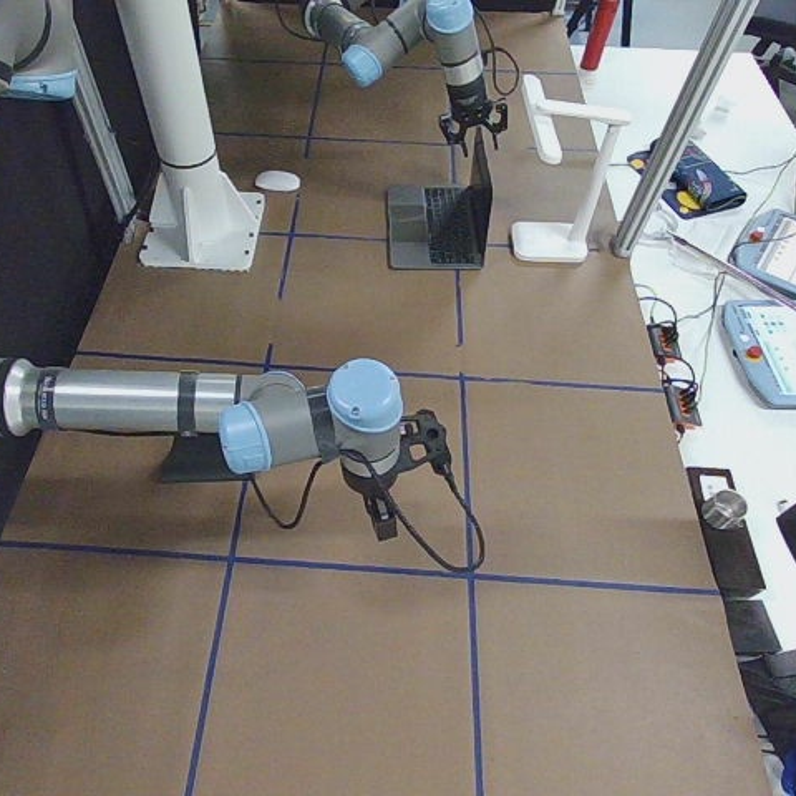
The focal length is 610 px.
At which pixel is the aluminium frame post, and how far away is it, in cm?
(670, 160), 122.4 cm
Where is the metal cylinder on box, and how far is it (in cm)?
(725, 509), 108.2 cm
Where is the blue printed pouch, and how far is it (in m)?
(697, 183), 1.719 m
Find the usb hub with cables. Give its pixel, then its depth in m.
(664, 334), 1.393 m
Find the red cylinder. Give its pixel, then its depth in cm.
(601, 27), 199.8 cm
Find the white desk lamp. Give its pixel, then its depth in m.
(567, 241), 1.442 m
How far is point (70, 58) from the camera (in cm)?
68.2
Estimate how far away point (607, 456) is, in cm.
113.4
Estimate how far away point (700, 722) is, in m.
0.885
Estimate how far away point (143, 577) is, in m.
1.005
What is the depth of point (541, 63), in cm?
195.4
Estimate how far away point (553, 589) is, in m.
0.996
